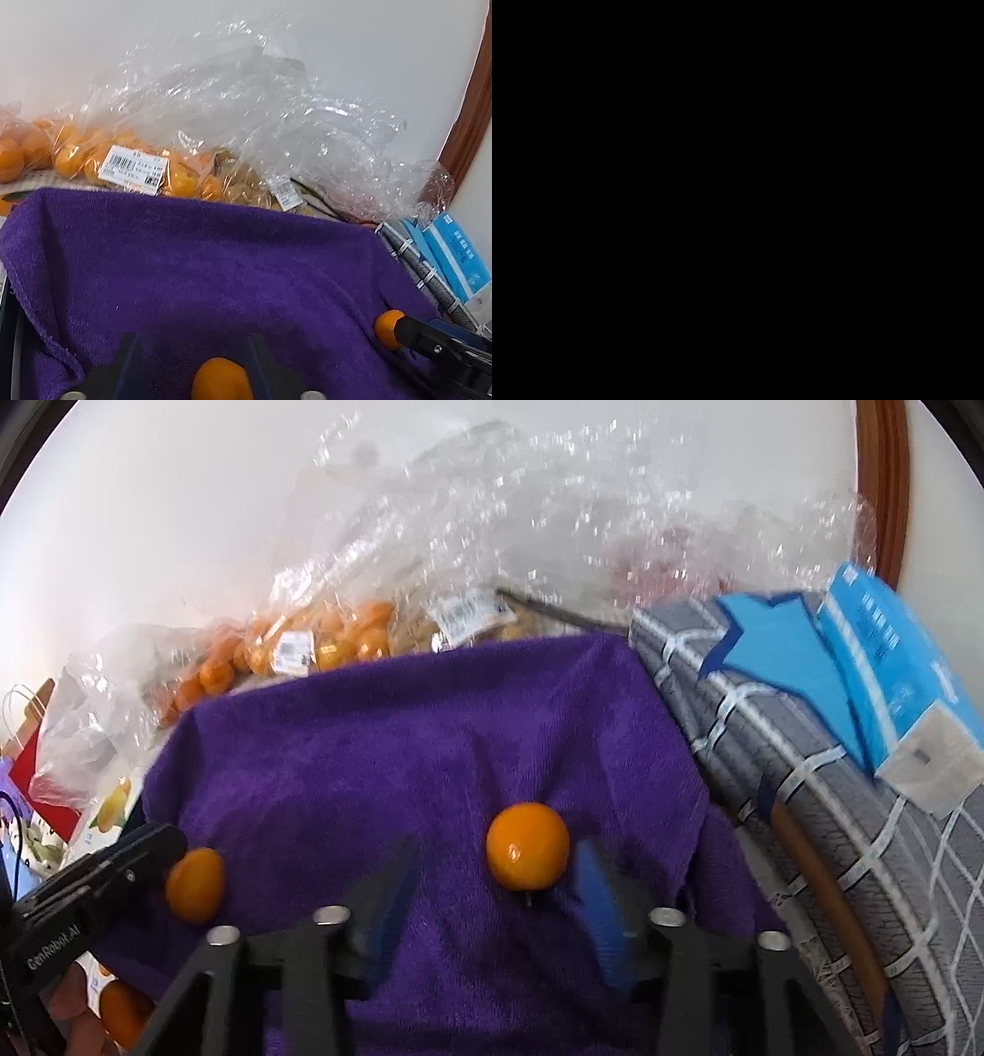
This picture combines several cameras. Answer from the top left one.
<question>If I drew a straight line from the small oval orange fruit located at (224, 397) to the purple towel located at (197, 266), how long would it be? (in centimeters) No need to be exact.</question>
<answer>around 11 cm</answer>
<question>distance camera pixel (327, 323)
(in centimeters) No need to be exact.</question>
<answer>around 22 cm</answer>
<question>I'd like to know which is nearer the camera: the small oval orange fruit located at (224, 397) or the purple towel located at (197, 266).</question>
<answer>the small oval orange fruit</answer>
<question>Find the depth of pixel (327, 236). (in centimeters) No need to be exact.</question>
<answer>around 29 cm</answer>
